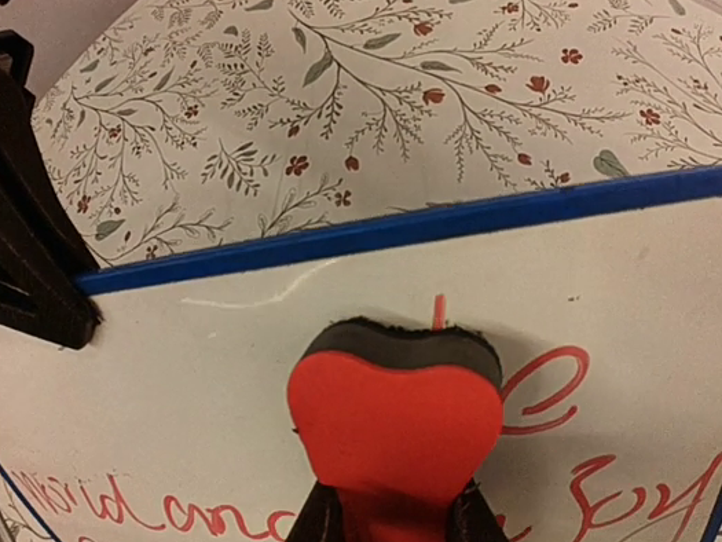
nearer item, the surface at (139, 257) vs the red eraser seen at (394, 403): red eraser seen at (394, 403)
the surface at (334, 244) depth (centimetres): 8.8
camera-to-surface at (396, 471) distance (centimetres): 8.0
the surface at (184, 321) depth estimate (centimetres): 10.3
the surface at (674, 223) vs the surface at (110, 110) closest: surface at (674, 223)
the surface at (102, 114) distance from viewpoint (centimetres): 40.2
